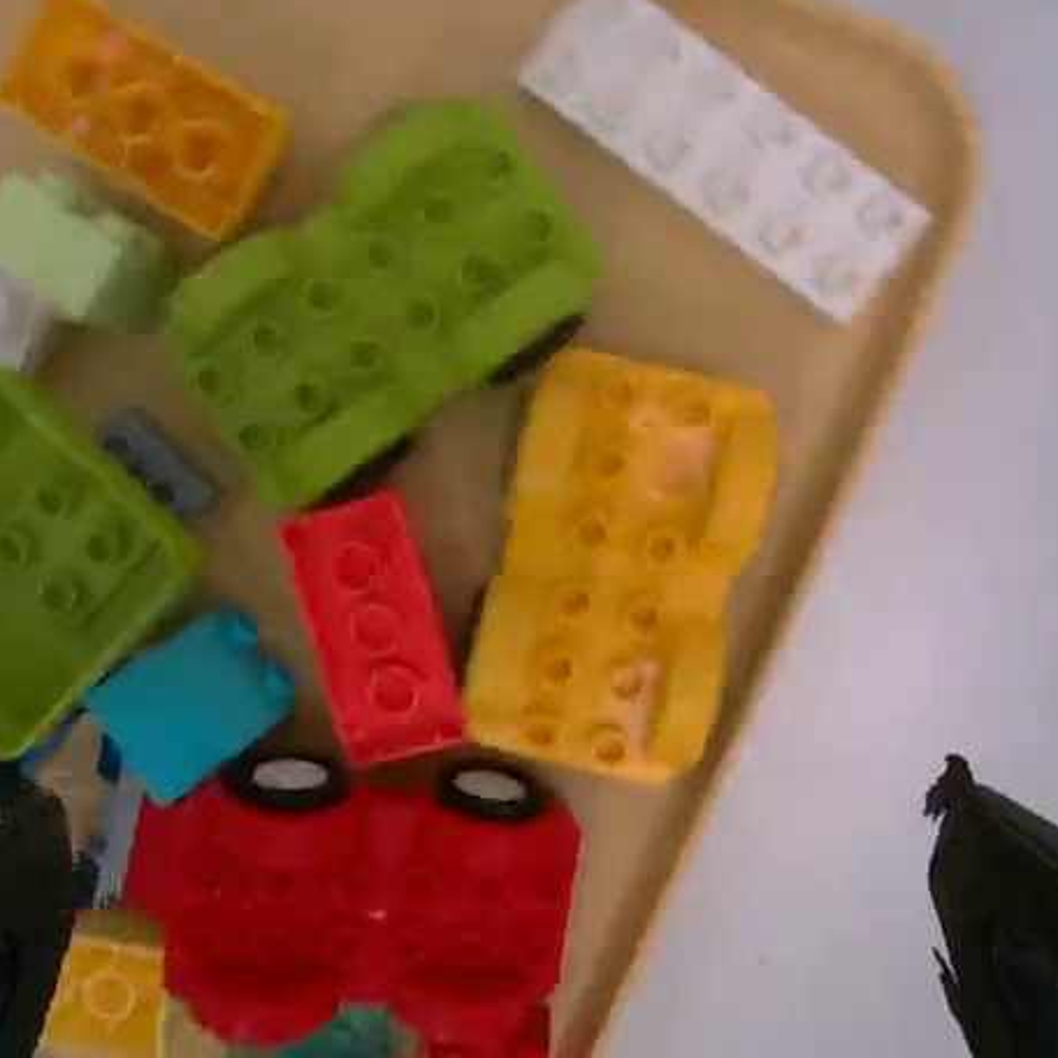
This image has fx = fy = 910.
**Could you estimate how far the tray is from the camera?
A. 4.8 centimeters
B. 10.3 centimeters
C. 2.3 centimeters
D. 21.9 centimeters**
D

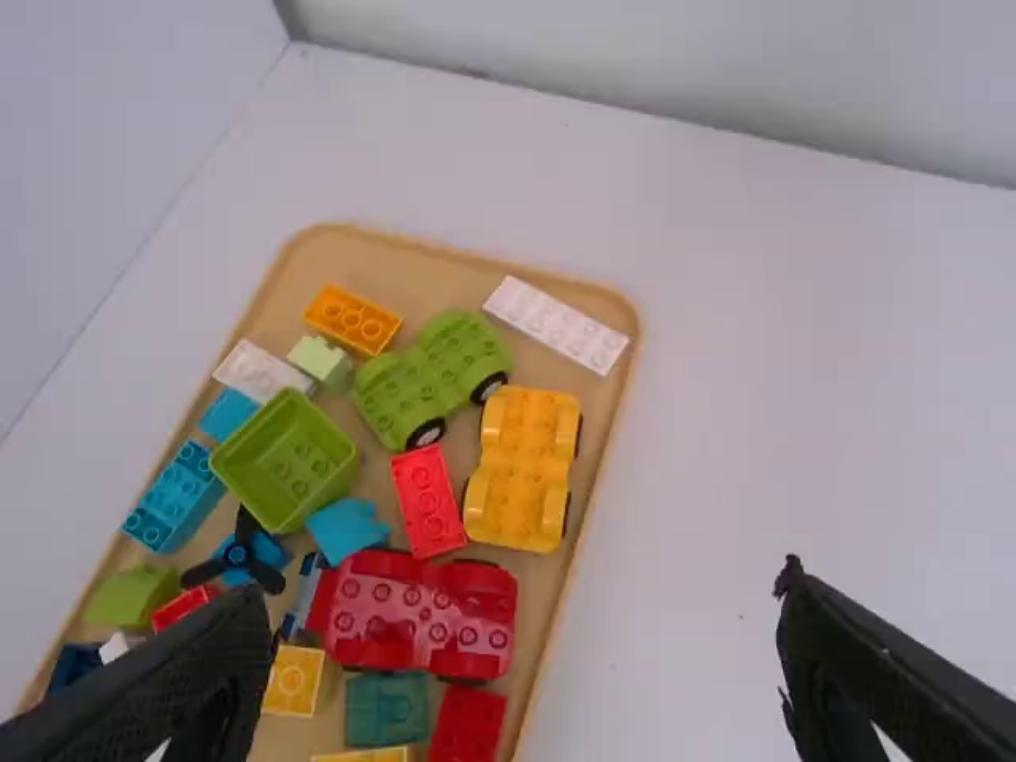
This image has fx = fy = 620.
**Could you estimate how far the yellow block at pixel (294, 683) is from the camera?
A. 31.8 centimeters
B. 20.5 centimeters
C. 13.2 centimeters
D. 49.3 centimeters**
A

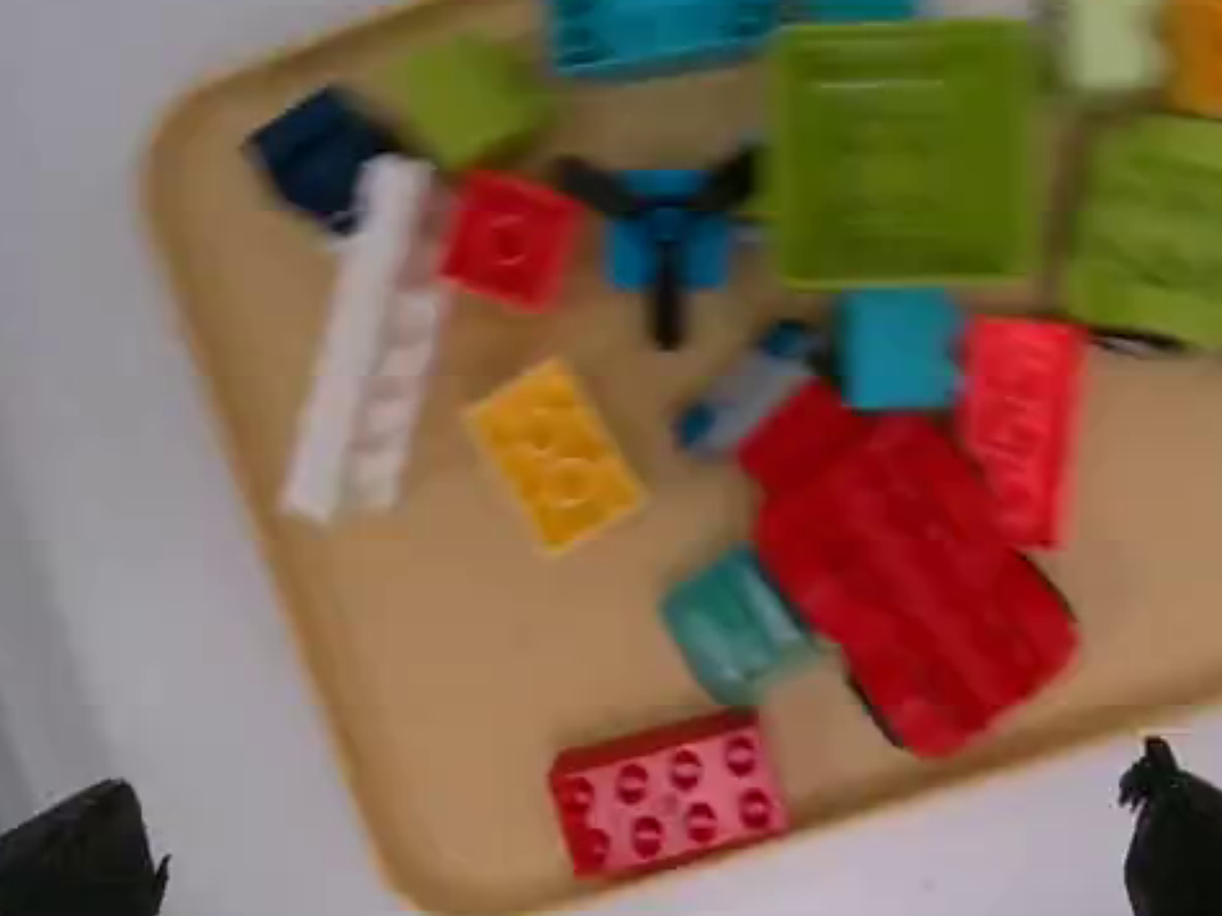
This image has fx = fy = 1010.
**Could you estimate how far the green bin is from the camera?
A. 26.5 centimeters
B. 39.3 centimeters**
A

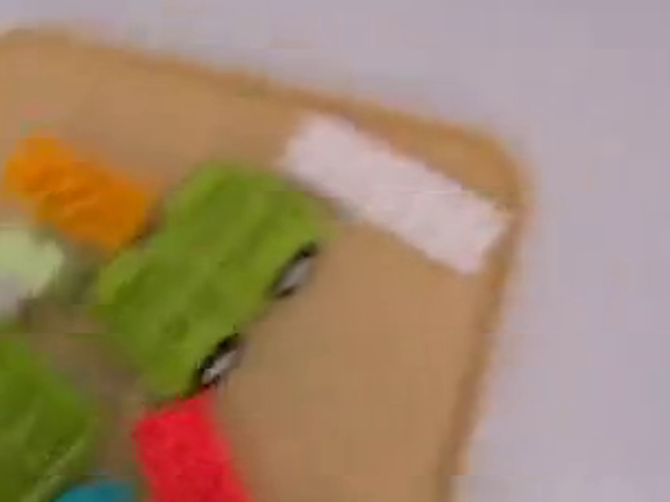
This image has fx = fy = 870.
**Could you estimate how far the tray is from the camera?
A. 57.7 centimeters
B. 21.6 centimeters
C. 35.3 centimeters**
C

